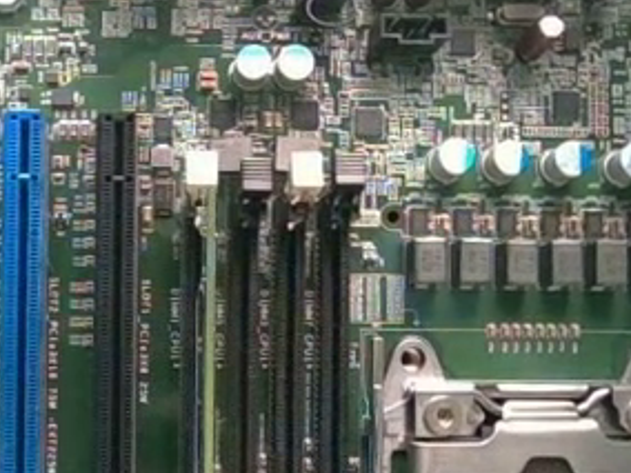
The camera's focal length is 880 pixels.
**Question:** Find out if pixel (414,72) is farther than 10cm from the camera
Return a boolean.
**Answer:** true

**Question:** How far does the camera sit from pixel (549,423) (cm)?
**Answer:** The camera is 20.3cm from pixel (549,423).

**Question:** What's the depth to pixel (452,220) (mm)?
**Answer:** Depth: 210mm.

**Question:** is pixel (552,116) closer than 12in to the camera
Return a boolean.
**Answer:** true

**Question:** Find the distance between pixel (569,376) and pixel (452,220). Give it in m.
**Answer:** It's about 0.045m.

